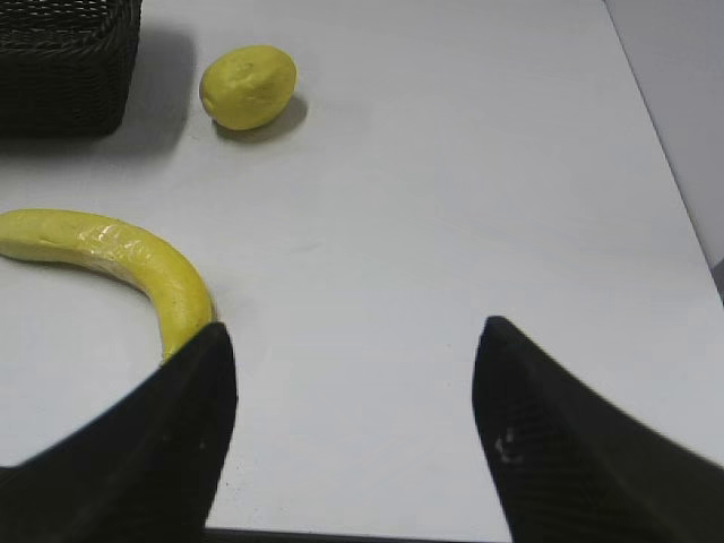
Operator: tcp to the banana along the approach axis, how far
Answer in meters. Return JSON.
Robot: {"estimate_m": 0.238}
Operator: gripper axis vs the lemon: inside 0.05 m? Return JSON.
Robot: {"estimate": false}
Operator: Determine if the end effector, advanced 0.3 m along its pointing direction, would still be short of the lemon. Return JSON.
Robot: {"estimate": true}
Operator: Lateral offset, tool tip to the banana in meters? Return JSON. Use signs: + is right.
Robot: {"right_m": -0.152}
